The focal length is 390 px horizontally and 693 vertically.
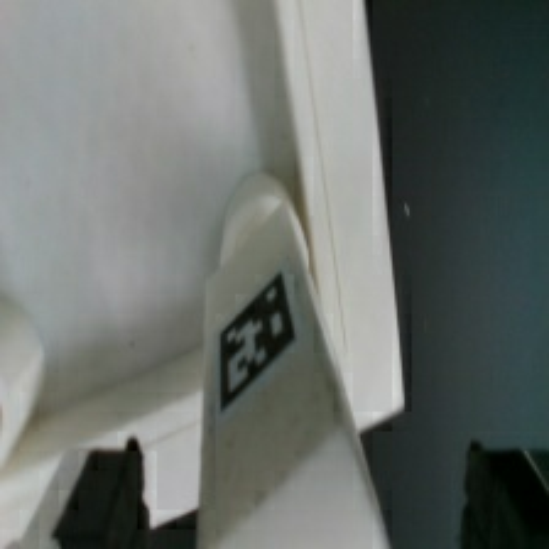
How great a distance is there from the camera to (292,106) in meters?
0.131

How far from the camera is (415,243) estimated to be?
0.173 metres

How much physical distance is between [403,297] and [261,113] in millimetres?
80

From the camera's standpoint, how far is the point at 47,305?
16.1cm

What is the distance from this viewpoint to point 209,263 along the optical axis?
0.164m

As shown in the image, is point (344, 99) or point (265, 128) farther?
point (265, 128)

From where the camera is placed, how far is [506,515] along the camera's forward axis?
0.234ft

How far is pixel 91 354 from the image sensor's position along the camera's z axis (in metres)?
0.166

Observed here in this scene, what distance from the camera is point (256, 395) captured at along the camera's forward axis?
0.084 metres

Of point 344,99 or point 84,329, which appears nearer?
point 344,99

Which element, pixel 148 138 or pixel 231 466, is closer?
pixel 231 466

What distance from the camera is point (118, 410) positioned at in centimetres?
15.6

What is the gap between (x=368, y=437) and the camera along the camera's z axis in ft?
0.616

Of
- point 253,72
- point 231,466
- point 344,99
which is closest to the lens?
point 231,466

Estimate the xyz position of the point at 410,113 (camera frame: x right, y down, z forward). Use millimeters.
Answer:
(56, -37, 163)

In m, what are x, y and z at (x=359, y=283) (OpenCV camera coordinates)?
(0.030, 0.003, 0.143)

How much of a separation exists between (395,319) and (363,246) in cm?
2.2

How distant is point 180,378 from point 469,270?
0.429 ft

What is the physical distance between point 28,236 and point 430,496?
0.195 metres

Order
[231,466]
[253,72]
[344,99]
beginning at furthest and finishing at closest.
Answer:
[253,72] > [344,99] > [231,466]

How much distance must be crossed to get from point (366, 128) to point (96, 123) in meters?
0.102

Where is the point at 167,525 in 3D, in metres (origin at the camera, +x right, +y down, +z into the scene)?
(-0.053, 0.069, 0.187)

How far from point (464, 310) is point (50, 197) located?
0.180 m
